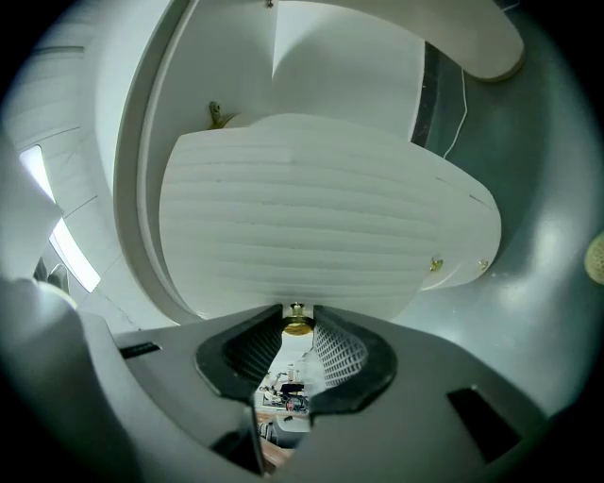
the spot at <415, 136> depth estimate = 0.46 m
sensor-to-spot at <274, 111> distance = 0.46 m
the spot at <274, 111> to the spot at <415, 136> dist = 0.64 m
